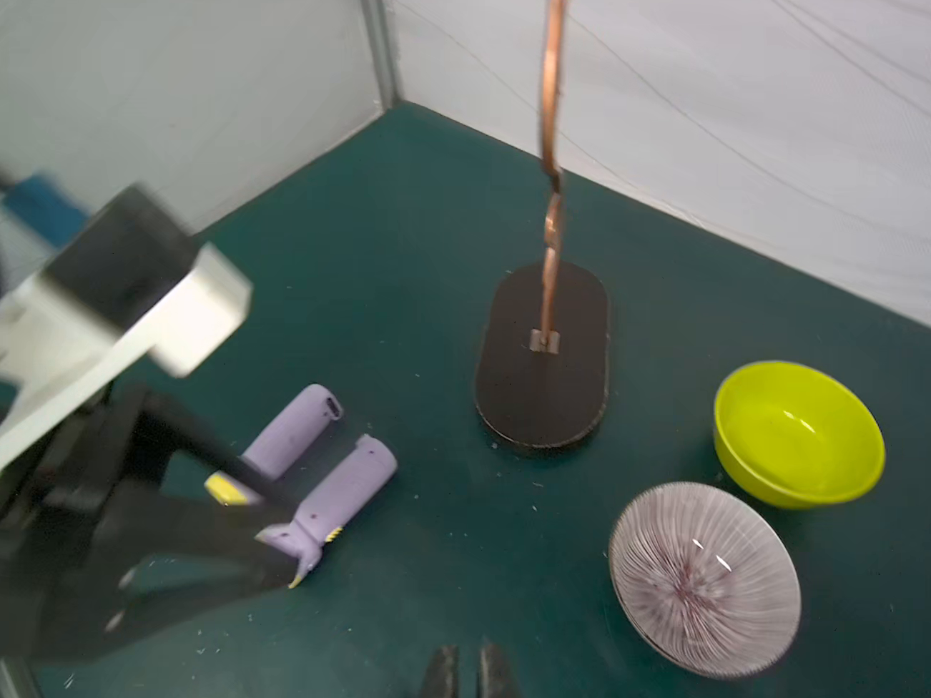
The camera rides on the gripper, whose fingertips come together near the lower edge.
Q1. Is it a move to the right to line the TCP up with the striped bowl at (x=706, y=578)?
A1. yes

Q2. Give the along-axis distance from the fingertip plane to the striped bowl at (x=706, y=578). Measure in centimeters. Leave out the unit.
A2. 19.6

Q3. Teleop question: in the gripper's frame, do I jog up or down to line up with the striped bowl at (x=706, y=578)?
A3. down

